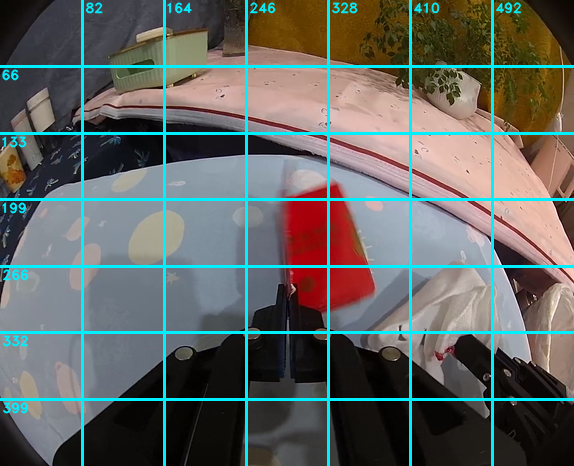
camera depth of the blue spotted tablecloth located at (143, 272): 137 millimetres
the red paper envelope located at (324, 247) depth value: 135 millimetres
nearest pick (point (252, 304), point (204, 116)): point (252, 304)
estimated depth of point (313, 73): 406 millimetres
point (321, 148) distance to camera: 219 millimetres
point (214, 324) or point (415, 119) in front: point (214, 324)
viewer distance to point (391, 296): 142 millimetres
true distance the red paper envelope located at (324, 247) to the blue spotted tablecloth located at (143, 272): 132 millimetres
